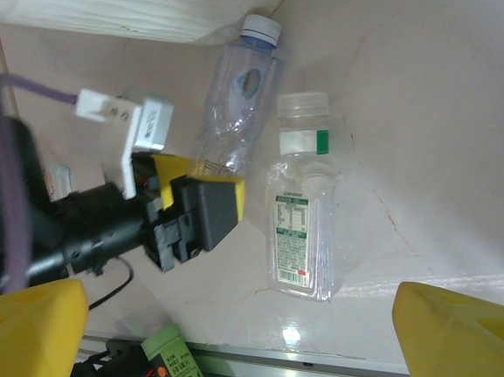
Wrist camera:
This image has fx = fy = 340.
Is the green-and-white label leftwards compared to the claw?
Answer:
no
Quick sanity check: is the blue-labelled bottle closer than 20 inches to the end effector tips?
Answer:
yes
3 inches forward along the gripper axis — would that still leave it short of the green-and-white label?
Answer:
yes
